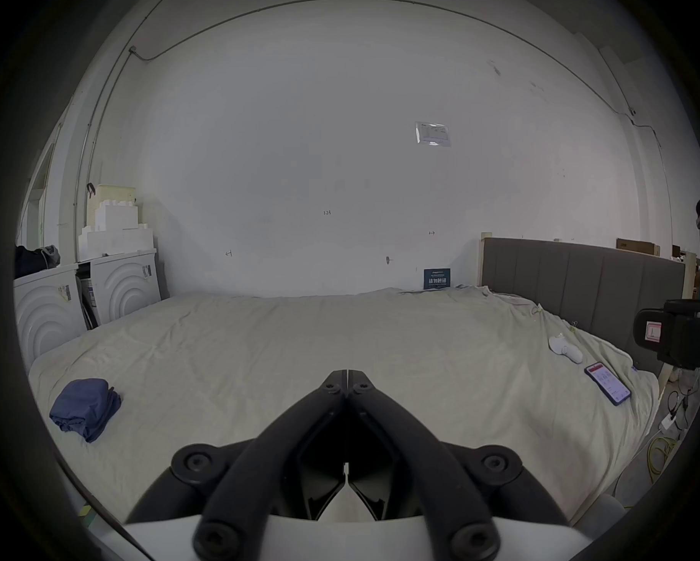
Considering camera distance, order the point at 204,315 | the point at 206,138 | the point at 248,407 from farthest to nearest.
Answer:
the point at 206,138 > the point at 204,315 > the point at 248,407

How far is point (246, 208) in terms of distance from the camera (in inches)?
46.02

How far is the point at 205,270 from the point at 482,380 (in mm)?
1542

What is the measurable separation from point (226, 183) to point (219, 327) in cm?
93.8

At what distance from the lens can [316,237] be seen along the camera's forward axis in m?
1.205

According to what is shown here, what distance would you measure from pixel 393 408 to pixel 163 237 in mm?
1819

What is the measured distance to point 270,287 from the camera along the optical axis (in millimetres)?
1256

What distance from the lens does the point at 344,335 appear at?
0.669 meters

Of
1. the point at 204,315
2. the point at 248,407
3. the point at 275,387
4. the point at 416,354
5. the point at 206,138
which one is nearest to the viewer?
the point at 248,407

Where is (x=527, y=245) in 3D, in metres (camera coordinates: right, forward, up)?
(0.773, 0.730, 0.150)

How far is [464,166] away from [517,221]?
1.757 feet

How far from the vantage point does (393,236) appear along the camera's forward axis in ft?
3.952

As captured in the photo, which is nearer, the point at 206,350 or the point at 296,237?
the point at 206,350

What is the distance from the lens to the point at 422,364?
492 mm

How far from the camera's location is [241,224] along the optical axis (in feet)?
3.890

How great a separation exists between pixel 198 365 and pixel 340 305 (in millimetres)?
650

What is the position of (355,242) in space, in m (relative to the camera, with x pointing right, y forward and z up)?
(0.029, 1.211, 0.214)

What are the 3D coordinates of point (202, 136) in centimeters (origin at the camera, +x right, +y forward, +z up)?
(-102.4, 105.5, 100.2)

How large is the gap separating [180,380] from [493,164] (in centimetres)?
184.6

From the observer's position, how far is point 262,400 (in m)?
0.375

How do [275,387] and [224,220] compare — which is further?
[224,220]

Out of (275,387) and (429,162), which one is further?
(429,162)

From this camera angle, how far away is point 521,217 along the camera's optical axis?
3.812 feet
